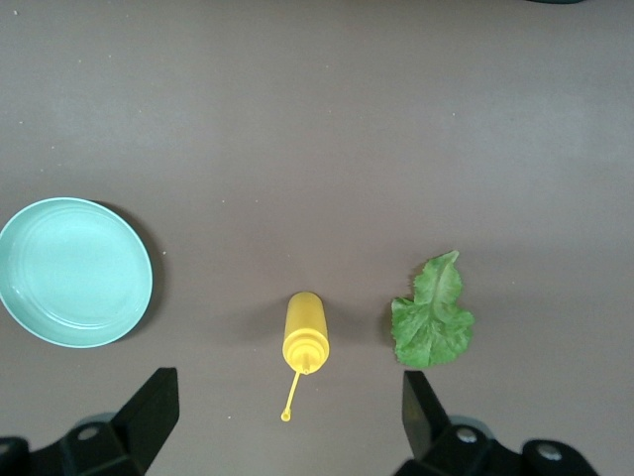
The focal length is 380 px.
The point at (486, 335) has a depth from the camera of 54.7 centimetres.
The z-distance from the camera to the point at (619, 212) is 52.2 centimetres.
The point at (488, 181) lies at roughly 50.8 centimetres from the camera.
